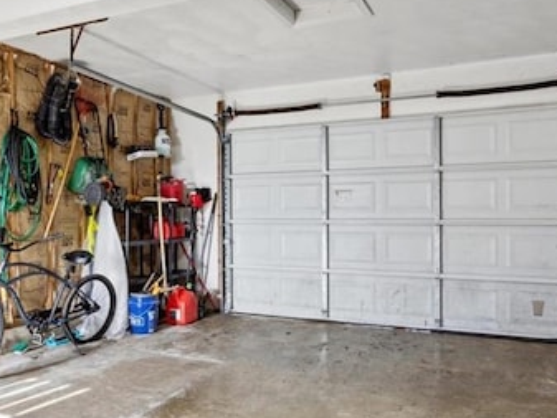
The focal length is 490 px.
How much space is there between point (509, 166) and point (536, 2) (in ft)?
5.64

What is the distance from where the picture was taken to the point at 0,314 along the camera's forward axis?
3.56 metres

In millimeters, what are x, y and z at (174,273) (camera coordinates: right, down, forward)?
(-1313, 812, 6093)

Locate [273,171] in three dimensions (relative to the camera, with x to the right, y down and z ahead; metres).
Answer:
(-0.07, -0.45, 5.88)

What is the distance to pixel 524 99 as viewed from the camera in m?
4.82

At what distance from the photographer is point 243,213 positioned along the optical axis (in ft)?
19.7

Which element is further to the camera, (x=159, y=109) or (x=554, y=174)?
(x=159, y=109)

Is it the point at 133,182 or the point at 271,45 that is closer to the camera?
the point at 271,45

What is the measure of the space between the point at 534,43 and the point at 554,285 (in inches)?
88.7

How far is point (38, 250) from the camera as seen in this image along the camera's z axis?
453 centimetres

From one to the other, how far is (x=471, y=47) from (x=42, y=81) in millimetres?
4034

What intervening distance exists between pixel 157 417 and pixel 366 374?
163 centimetres

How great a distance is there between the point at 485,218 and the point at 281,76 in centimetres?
263

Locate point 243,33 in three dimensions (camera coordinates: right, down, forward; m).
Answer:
(-0.30, -1.47, 4.15)

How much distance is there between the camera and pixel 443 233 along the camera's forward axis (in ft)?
16.9

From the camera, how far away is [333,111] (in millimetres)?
5598

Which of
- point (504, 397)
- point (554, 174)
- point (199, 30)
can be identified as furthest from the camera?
point (554, 174)

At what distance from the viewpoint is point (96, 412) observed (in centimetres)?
296

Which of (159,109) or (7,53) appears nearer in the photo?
(7,53)

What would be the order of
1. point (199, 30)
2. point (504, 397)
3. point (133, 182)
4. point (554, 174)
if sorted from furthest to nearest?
point (133, 182) → point (554, 174) → point (199, 30) → point (504, 397)

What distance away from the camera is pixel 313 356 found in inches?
167

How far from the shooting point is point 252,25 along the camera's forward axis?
398 centimetres

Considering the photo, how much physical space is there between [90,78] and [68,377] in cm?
315
